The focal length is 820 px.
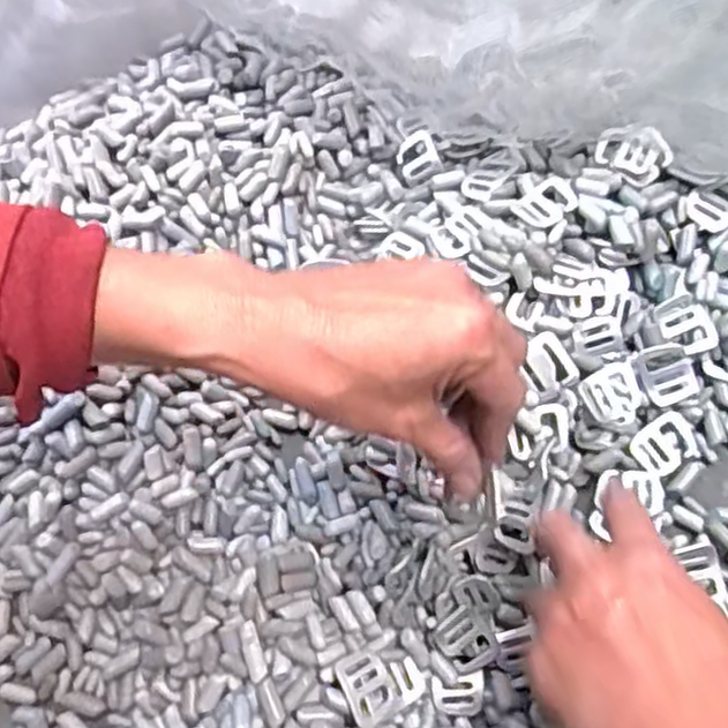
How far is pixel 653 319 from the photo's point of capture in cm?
44.7

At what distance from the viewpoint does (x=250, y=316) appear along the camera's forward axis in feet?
0.905

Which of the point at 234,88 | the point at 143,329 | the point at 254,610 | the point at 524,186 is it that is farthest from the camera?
the point at 234,88

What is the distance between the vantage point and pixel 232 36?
1.772 ft

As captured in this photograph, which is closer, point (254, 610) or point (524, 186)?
point (254, 610)

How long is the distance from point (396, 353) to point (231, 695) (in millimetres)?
208

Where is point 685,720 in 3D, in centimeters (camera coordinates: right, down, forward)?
(10.8, 11.9, 27.9)

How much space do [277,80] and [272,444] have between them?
231 mm

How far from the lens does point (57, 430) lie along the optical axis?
0.431 meters

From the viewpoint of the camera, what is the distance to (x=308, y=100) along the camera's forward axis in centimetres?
50.6

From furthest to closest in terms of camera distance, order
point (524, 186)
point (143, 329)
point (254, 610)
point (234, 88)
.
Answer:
point (234, 88), point (524, 186), point (254, 610), point (143, 329)

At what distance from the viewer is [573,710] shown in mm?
310

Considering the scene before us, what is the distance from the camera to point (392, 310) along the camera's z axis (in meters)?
0.283

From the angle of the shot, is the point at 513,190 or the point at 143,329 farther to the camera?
the point at 513,190

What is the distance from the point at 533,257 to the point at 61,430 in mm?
263

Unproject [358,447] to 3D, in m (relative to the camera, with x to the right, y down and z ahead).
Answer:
(-0.003, 0.045, 0.447)

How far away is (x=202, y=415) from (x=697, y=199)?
0.296 metres

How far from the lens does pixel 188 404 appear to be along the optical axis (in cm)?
45.6

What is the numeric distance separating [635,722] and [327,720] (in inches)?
6.08

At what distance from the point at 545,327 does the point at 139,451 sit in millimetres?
225

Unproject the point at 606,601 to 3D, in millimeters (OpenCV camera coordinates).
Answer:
(94, 93, 323)

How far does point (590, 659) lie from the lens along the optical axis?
0.315 metres

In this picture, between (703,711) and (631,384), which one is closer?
(703,711)
